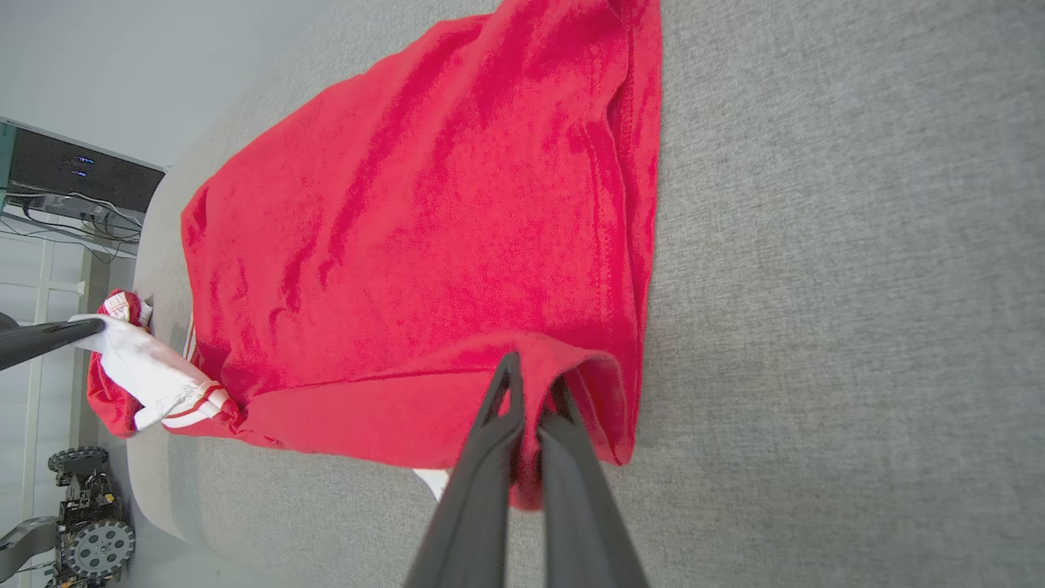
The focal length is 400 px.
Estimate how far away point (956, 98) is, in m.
0.113
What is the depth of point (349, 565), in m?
0.240
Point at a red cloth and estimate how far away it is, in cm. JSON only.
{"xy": [419, 233], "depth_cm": 21.1}
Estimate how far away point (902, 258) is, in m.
0.117
